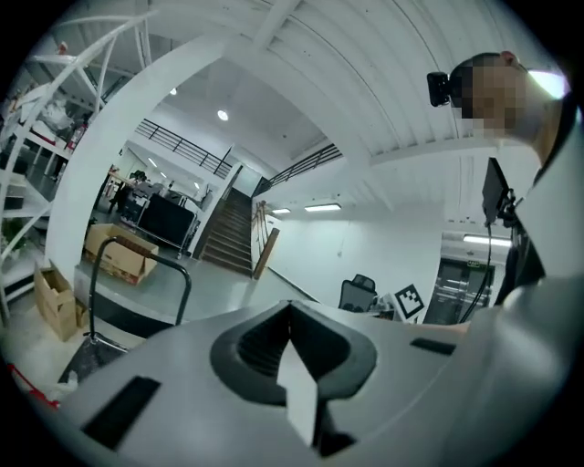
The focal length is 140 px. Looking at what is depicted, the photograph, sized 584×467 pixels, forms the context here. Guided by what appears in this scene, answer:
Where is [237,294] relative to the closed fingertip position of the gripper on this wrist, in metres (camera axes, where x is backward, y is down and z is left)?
(-1.747, 0.830, 0.765)

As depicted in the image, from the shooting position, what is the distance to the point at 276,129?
512.9cm

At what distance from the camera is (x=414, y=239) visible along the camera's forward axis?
6.266 feet

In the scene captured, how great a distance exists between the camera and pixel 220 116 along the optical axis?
4560 mm

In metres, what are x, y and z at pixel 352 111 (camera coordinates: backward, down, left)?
(-1.252, -1.469, -0.756)

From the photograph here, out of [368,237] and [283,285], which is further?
[283,285]

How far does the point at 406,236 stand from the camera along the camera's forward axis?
80.52 inches

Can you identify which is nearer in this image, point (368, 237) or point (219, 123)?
point (368, 237)

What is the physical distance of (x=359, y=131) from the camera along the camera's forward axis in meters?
1.471

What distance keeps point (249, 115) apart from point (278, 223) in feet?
15.885

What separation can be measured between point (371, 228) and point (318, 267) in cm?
157.2

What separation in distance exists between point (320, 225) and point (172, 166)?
7.087 m

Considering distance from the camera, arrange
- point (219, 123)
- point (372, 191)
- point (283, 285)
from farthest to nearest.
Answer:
1. point (219, 123)
2. point (283, 285)
3. point (372, 191)

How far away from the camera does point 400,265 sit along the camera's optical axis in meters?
1.964

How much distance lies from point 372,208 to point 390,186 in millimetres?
772

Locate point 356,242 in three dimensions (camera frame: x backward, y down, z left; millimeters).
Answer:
(-2861, 185, -1464)

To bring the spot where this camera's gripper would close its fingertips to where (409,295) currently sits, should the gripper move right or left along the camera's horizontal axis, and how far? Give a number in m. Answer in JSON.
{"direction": "right", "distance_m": 0.212}

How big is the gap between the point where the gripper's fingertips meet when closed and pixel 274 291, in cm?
294.8

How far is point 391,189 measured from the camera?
2141 mm

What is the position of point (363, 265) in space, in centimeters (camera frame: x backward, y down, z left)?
(-251.8, 63.9, -146.8)

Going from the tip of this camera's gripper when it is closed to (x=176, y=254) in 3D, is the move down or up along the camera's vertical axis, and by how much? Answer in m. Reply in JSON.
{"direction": "down", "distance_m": 0.312}

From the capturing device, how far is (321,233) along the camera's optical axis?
3836 mm

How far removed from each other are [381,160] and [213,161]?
6.978 meters

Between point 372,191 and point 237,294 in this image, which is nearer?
point 237,294

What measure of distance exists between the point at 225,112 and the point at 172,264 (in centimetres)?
698.4

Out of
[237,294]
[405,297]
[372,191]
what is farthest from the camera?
[372,191]

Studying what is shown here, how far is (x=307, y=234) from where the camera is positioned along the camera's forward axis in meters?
4.272
